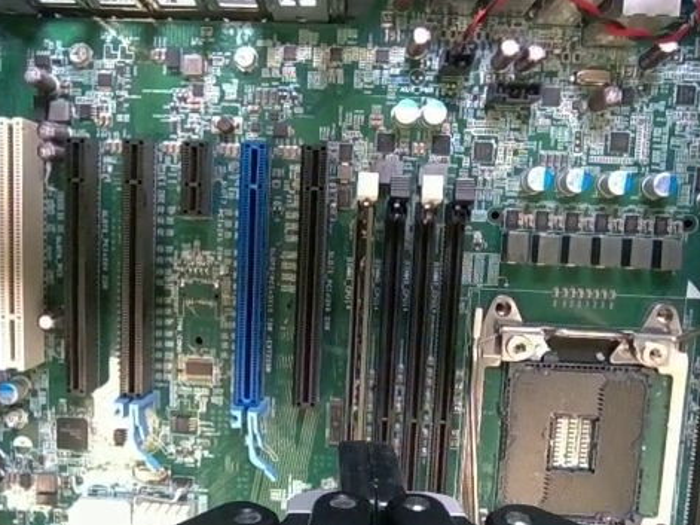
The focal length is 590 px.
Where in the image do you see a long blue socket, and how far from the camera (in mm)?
(253,271), 198 mm

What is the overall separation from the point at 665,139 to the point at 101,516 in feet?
0.78

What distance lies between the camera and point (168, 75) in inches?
7.87

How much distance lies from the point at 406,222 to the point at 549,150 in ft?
0.18

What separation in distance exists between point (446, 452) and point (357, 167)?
0.10 meters

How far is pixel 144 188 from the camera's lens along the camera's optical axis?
0.636 feet

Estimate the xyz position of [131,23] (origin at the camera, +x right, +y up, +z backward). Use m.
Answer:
(-0.075, 0.082, -0.199)

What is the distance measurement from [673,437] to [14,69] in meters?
0.26

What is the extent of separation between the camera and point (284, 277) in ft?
0.67

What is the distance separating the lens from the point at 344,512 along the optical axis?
10.6cm

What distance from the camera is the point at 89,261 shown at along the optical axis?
0.648 feet

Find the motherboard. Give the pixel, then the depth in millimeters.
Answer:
(202, 78), 200 millimeters

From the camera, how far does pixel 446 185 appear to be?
0.20 metres

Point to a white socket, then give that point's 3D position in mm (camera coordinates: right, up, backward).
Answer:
[20, 241], at (-109, 7, -188)

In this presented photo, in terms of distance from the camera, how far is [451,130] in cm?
20.2

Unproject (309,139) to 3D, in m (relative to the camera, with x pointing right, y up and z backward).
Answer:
(-0.014, 0.042, -0.202)

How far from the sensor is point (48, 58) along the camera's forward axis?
0.20 metres

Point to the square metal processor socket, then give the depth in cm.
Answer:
[575, 436], 20.7 cm
